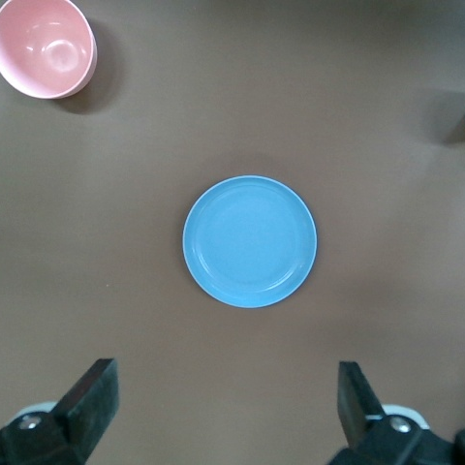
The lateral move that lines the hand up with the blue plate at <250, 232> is 0.6 centimetres to the right.
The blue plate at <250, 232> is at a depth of 57.4 centimetres.
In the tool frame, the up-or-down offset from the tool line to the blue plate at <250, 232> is 1.5 centimetres up.
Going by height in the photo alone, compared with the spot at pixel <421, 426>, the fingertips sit higher.
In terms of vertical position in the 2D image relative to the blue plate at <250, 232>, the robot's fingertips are further down.
